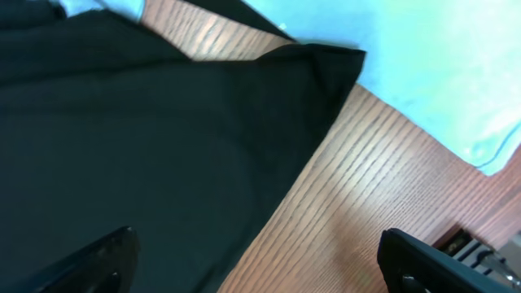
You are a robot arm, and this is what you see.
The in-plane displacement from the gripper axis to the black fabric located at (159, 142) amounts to 106 mm left and 43 mm down.
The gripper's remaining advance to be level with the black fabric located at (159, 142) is 184 mm.
